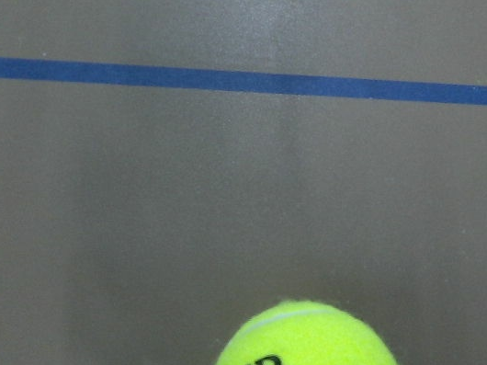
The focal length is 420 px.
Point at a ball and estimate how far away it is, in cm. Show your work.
Position in the image: (300, 347)
Edges: (224, 348), (387, 348)
Span in the image = 387 - 224 = 163 px
Real span: about 5.2 cm
Depth = focal length * real span / span in the image = 420 * 5.2 / 163 = 13.4 cm
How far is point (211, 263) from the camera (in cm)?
18.5
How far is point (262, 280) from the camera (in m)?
0.18
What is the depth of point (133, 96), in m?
0.20
